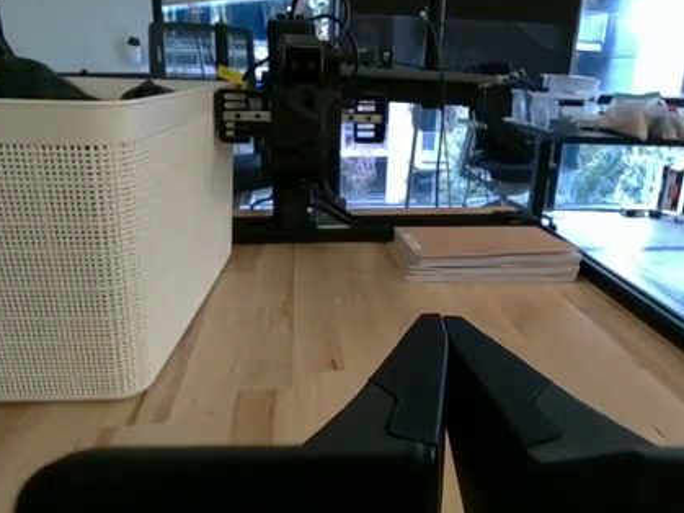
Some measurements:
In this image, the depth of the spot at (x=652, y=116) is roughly 2139 millimeters.
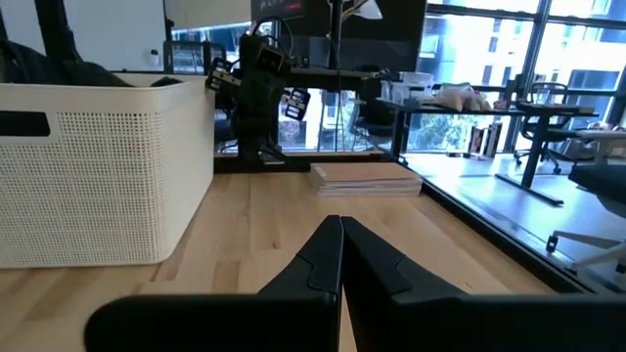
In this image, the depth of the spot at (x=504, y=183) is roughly 3292 millimeters.
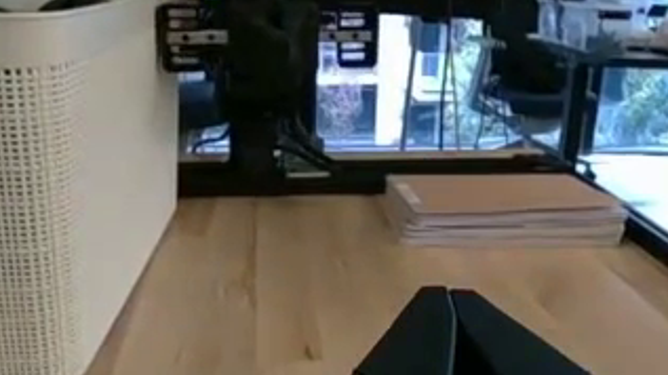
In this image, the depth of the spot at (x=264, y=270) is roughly 577 millimeters.
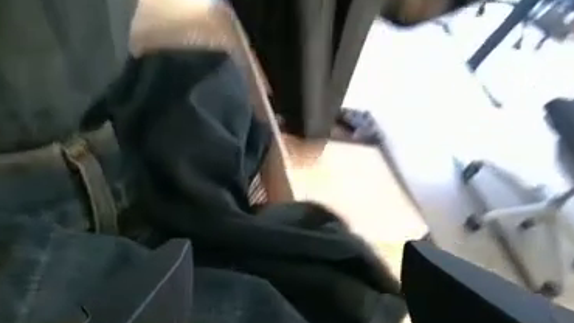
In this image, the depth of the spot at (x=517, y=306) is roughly 75 millimeters.
